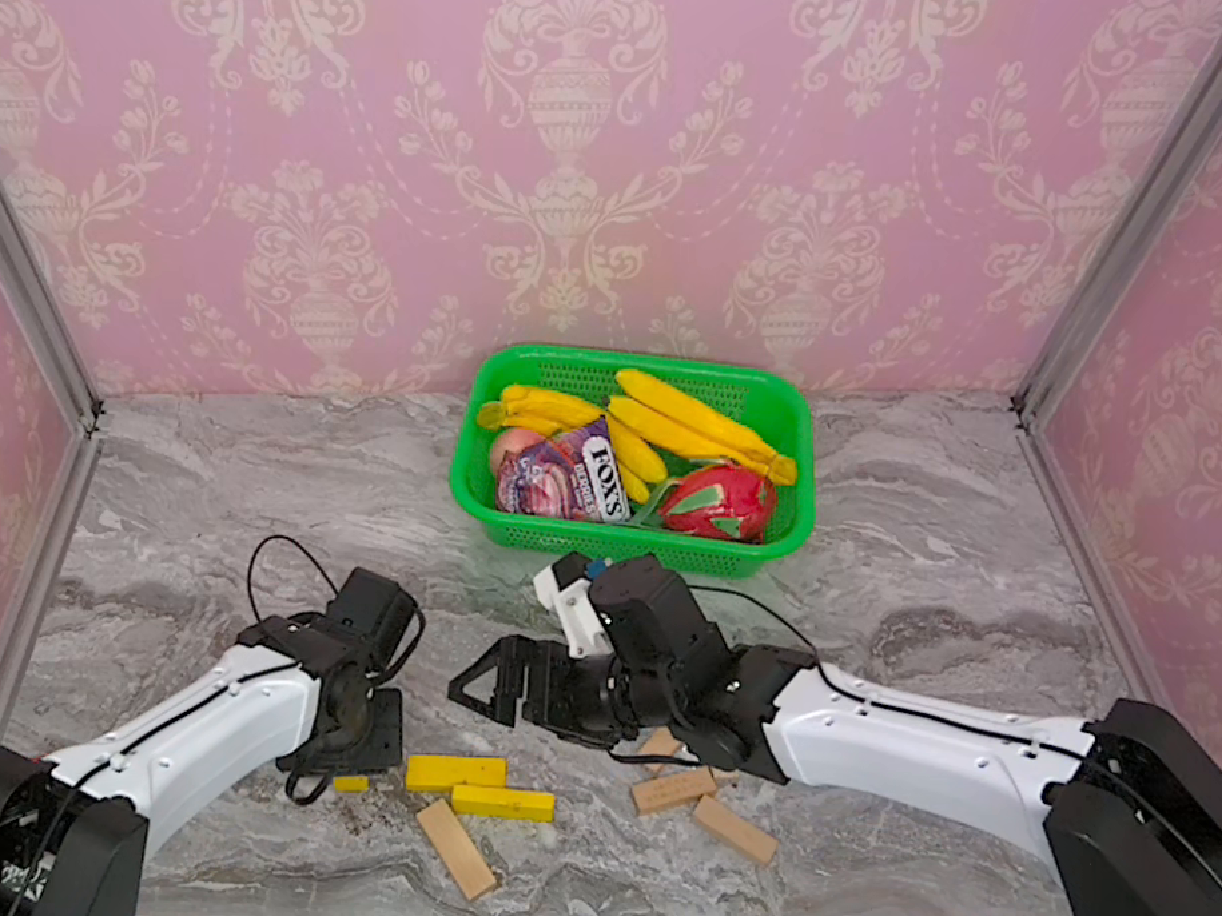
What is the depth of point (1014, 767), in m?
0.498
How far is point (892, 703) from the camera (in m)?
0.571
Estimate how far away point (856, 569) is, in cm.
107.7
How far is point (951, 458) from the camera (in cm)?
117.5
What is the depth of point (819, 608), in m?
1.048
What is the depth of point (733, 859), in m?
0.877
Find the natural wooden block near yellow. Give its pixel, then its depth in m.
(473, 877), 0.857 m
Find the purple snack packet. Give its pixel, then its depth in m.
(577, 474), 1.062 m
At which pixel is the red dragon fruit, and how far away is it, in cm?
(720, 501), 101.8 cm
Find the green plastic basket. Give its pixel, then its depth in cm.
(652, 458), 109.8 cm
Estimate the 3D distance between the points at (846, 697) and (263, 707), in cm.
34.7
